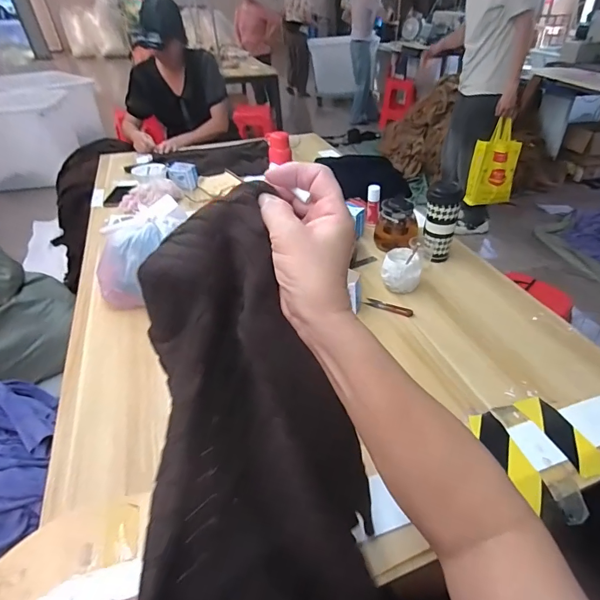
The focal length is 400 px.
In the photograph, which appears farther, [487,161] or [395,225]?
[487,161]

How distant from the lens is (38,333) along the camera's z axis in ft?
5.890

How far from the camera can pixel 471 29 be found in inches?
91.83

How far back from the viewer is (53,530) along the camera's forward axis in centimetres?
54.1

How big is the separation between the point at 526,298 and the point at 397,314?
1.032ft

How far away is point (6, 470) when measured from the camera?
1074mm

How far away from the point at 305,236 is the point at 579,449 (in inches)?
22.94

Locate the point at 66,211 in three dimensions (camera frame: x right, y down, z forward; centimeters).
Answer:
(-118.1, -43.5, 228.6)

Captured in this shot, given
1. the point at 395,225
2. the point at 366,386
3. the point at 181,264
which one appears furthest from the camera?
the point at 395,225

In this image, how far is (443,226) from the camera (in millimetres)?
1019

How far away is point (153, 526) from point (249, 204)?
0.236 metres

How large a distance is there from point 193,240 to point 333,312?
110 mm

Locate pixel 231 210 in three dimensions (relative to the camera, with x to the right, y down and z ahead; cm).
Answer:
(-4.5, -6.2, 29.9)

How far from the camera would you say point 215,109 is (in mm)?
2148

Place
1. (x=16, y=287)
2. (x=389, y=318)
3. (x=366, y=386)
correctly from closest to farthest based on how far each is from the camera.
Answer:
1. (x=366, y=386)
2. (x=389, y=318)
3. (x=16, y=287)

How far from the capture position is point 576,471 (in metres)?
0.529

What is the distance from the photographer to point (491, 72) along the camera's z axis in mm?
2282

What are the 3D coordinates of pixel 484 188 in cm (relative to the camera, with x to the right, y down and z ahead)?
(117.2, -68.8, 244.8)

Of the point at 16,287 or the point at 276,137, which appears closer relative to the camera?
the point at 276,137

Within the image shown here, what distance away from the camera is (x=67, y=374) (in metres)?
0.808

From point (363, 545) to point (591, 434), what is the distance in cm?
41.5

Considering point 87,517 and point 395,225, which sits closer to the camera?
point 87,517

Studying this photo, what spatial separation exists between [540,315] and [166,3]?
2.113 m
